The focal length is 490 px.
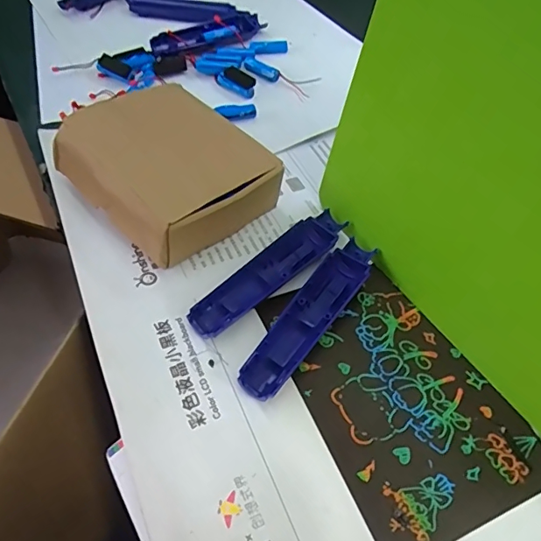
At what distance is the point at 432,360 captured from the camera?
388mm

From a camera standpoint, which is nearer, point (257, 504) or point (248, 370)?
point (257, 504)

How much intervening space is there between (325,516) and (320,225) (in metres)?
0.24

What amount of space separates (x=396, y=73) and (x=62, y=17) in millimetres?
477

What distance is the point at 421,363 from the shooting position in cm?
38.5

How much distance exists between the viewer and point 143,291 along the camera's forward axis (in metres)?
0.41

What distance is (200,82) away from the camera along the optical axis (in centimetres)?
58.8

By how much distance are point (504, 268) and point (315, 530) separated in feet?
0.81

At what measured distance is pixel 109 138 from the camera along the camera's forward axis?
0.42 m

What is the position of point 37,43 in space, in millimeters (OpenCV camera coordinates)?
(-271, -264, 571)

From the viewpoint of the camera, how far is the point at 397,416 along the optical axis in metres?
0.36

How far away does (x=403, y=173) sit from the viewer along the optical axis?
0.40 m

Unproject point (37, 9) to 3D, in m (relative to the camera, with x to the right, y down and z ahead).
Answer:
(-0.292, -0.327, 0.615)

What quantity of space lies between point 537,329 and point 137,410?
32.0 centimetres

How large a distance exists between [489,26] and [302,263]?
0.721 feet

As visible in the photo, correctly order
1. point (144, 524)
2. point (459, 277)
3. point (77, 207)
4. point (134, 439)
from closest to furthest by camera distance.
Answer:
1. point (144, 524)
2. point (134, 439)
3. point (459, 277)
4. point (77, 207)

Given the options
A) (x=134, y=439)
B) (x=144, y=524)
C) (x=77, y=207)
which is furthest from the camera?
(x=77, y=207)

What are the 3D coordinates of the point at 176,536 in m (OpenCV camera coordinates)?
(-0.058, 0.163, 0.302)

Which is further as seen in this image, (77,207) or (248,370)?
(77,207)

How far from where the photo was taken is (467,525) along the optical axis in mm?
315

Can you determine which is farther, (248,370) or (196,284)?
(196,284)

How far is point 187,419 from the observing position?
34.6 centimetres

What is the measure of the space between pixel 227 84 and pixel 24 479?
0.47m
